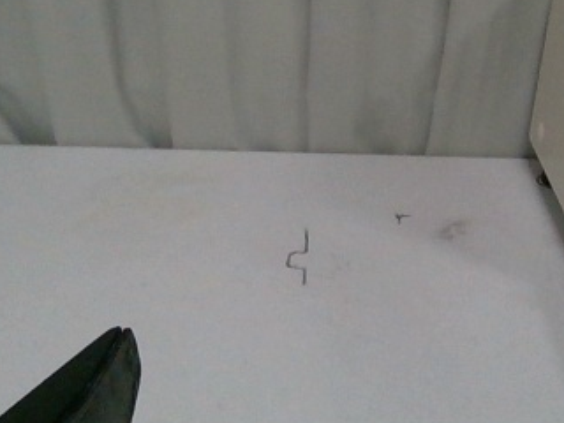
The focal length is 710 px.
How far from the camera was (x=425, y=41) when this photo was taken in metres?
0.588

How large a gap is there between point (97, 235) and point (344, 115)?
0.783 ft

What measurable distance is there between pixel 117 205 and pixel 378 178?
228mm

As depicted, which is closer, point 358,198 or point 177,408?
point 177,408

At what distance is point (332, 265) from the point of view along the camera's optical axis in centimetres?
53.8

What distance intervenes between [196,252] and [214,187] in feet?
0.298

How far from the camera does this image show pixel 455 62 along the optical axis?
595 mm

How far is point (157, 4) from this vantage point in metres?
0.597

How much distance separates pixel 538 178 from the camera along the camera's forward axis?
2.034 ft

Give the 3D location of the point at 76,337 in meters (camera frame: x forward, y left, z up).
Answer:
(0.485, 0.135, -0.083)

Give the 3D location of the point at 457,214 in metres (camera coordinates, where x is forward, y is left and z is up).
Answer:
(0.586, -0.149, -0.002)

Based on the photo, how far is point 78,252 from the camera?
56.1 cm

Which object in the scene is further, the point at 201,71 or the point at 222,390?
the point at 201,71

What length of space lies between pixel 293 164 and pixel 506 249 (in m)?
0.213

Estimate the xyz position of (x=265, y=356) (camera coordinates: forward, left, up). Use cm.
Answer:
(46.2, 1.0, -9.4)

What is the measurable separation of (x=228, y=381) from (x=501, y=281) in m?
0.214

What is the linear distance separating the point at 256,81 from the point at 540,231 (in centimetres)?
27.7

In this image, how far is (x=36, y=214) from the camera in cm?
60.5

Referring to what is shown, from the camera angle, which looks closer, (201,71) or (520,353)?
(520,353)

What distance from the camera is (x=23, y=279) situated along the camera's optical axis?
0.539m

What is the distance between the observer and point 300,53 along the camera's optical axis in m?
0.609
